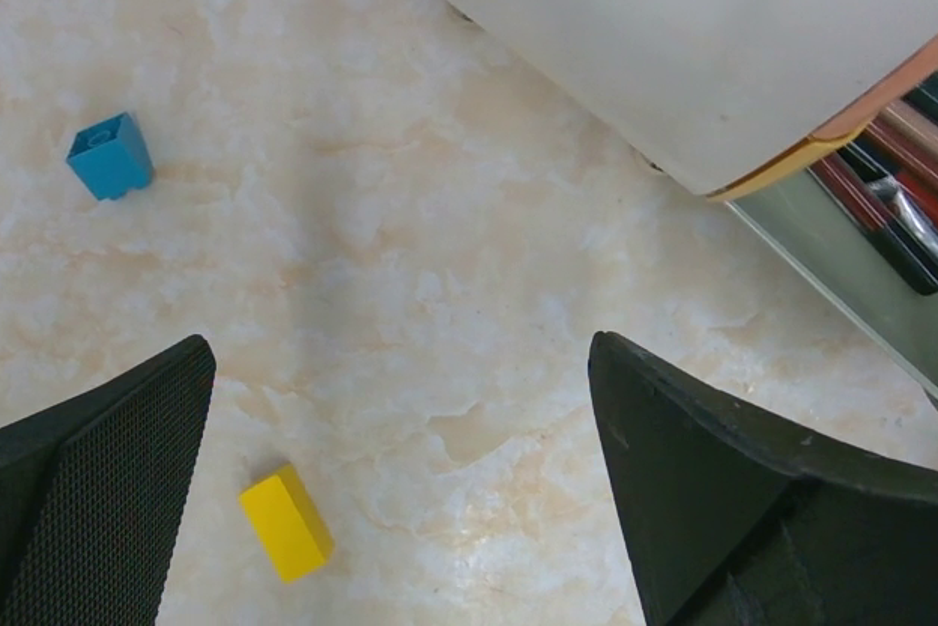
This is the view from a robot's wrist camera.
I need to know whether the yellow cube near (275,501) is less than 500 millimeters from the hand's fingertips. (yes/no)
Yes
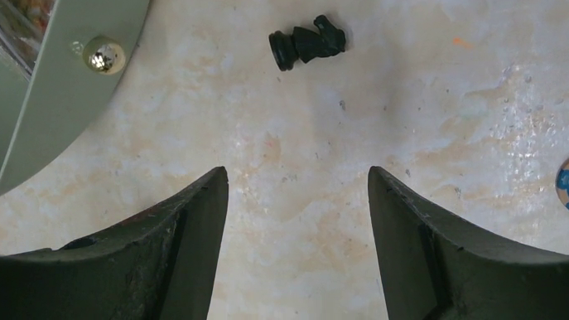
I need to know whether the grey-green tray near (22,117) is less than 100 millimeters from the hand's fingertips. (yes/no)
No
